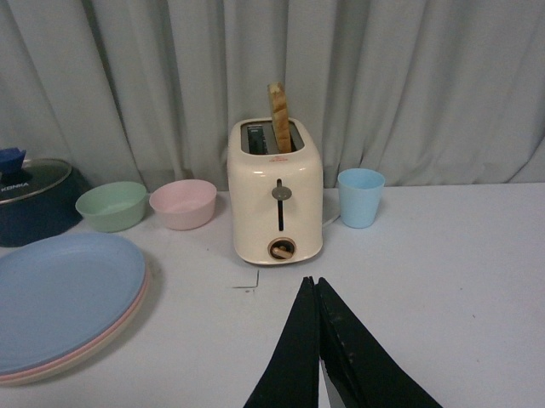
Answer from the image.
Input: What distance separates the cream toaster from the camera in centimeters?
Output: 42.3 cm
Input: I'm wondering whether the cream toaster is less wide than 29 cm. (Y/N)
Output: Y
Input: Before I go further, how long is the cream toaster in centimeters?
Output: 18.8 cm
